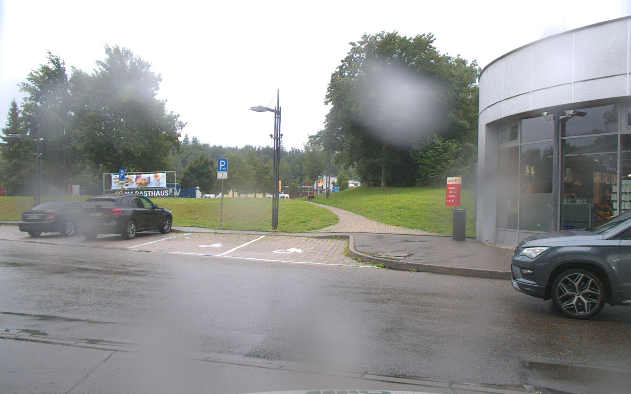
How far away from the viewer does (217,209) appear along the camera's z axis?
2958 cm

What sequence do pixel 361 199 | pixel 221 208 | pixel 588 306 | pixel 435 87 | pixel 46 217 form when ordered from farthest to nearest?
1. pixel 435 87
2. pixel 361 199
3. pixel 221 208
4. pixel 46 217
5. pixel 588 306

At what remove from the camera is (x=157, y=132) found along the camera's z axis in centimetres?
5245

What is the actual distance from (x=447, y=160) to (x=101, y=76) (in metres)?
39.7

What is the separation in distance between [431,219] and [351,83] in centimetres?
1730

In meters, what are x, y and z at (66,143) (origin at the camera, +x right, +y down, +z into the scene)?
(-25.25, -4.74, 52.76)

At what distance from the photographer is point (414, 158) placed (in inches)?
1705

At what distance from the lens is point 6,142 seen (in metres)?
46.0

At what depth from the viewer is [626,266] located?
6.77 meters

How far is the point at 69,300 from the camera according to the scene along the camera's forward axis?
25.5 ft

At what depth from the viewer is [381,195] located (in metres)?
38.0

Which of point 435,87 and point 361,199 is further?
point 435,87

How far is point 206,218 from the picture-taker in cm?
2854

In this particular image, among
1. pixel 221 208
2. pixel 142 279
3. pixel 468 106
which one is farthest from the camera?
pixel 468 106

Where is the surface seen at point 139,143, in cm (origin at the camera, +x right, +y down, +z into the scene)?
(-1732, -458, 5062)

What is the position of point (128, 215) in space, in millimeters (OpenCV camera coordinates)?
(-7174, 760, 19795)

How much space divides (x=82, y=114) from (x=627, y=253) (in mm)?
54119

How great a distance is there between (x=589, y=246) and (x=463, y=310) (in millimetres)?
1844

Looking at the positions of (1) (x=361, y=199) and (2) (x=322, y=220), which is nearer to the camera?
(2) (x=322, y=220)

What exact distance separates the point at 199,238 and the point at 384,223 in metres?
8.53

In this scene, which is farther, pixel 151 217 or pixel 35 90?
pixel 35 90

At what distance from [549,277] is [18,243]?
17784 millimetres

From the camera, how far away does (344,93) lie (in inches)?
1696
